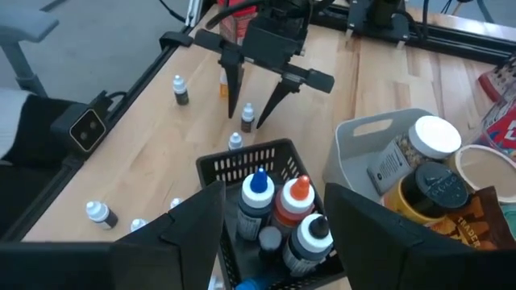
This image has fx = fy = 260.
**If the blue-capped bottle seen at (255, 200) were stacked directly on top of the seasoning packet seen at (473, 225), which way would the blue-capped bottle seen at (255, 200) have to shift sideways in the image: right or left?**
right

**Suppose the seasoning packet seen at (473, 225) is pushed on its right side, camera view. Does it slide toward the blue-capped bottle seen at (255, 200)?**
yes

